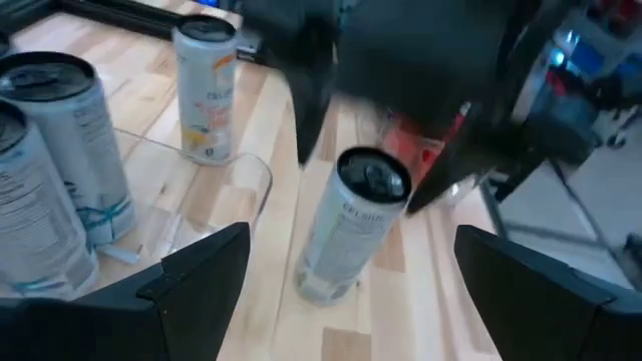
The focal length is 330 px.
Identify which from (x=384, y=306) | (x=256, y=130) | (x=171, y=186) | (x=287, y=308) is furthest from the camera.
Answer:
(x=256, y=130)

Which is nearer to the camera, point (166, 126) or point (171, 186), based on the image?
point (171, 186)

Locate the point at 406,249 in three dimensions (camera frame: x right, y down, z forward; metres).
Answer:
(0.098, 0.078, 0.385)

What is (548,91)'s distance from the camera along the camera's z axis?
147mm

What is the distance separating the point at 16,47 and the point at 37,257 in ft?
1.39

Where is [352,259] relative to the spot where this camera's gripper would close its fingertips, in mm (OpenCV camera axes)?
(12, 39, 141)

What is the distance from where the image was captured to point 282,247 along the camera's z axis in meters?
0.35

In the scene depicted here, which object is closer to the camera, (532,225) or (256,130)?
(256,130)

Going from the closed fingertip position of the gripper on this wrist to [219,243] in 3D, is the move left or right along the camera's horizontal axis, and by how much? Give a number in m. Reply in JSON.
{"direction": "left", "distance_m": 0.038}

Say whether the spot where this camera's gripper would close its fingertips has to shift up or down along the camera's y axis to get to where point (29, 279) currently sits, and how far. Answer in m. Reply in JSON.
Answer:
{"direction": "down", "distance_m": 0.044}

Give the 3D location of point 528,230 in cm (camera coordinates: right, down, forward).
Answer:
(110.0, 25.1, 173.8)

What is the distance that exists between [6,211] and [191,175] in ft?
0.69

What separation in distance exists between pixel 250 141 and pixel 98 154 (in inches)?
8.84

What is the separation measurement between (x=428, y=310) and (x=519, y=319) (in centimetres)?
28.6

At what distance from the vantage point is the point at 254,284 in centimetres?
31.0

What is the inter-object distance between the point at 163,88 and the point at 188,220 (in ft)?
0.80

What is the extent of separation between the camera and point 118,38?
532 mm

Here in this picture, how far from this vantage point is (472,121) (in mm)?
162

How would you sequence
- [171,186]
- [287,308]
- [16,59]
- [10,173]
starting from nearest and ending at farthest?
[10,173]
[16,59]
[287,308]
[171,186]

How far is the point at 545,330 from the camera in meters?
0.07

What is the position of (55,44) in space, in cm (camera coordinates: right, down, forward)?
(-40.1, -20.8, 48.0)

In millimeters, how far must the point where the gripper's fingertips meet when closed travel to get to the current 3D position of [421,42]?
73

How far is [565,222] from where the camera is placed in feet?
6.12

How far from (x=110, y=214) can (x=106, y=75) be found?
29.4 centimetres

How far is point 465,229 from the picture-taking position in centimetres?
10.1

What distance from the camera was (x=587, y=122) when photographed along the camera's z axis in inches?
5.75

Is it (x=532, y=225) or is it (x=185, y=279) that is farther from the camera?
(x=532, y=225)
